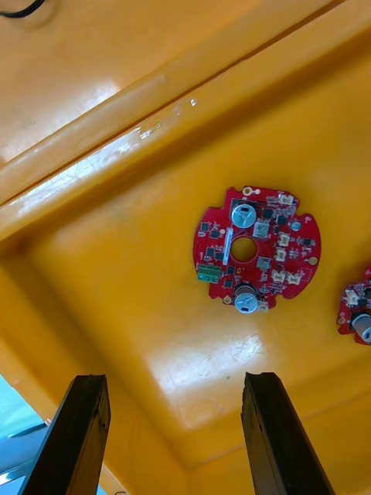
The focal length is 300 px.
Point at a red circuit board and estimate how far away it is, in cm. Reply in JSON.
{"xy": [297, 260], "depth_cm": 21.9}
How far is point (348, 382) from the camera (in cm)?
26.6
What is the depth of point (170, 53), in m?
0.194
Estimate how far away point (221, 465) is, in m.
0.283
